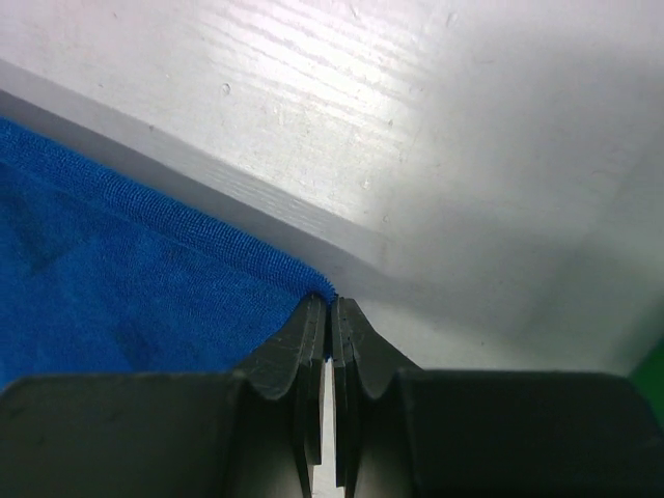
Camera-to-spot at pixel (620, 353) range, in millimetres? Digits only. 156
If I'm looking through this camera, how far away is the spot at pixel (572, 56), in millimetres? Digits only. 130
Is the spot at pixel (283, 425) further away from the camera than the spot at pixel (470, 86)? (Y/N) N.
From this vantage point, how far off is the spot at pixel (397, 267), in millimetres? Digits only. 167
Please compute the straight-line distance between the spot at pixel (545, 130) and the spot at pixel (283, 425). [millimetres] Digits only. 136
